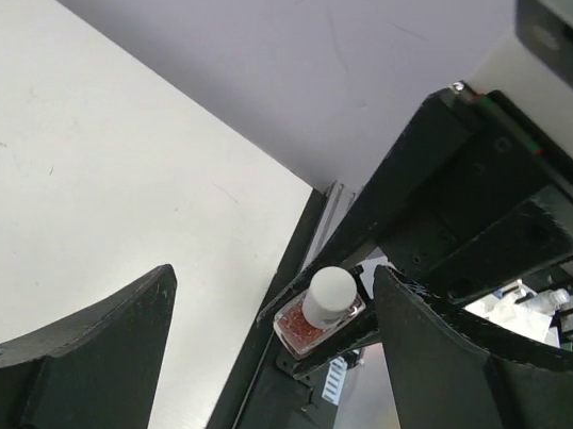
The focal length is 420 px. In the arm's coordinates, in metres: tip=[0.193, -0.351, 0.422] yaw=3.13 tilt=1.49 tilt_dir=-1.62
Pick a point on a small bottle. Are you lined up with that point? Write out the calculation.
Small bottle: pixel (322, 309)
Spot straight below the gripper: (95, 426)
Gap right in the image ≈ 0.017 m
Gap up in the image ≈ -0.012 m, ignoring height (the point only appears above the landing spot because of the viewpoint)
Image right, in the arm's axes = (cos(yaw), sin(yaw)) = (cos(3.13), sin(3.13)) = (-1.000, 0.012)
Image up, in the arm's axes = (-sin(yaw), cos(yaw)) = (-0.012, -1.000)
Move = gap right × image right + gap up × image up = 0.017 × (-1.000, 0.012) + (-0.012) × (-0.012, -1.000) = (-0.017, 0.012) m
New position = tip + move = (0.193, -0.351) + (-0.017, 0.012) = (0.176, -0.339) m
Length of the move = √((-0.017)² + 0.012²) = 0.021 m
Lined up (within 0.02 m)? 0.021 ≥ 0.02, so no
